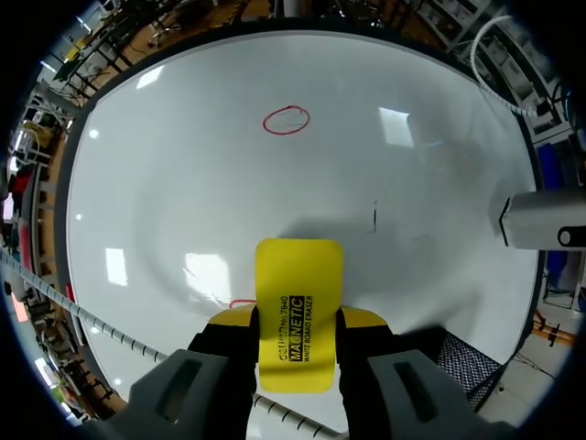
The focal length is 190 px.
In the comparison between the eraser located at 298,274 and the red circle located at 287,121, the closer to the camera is the eraser.
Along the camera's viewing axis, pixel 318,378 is 86 mm out.
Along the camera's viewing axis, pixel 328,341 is 89 mm out.
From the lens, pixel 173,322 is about 138 mm away.
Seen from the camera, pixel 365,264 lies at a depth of 141 mm.
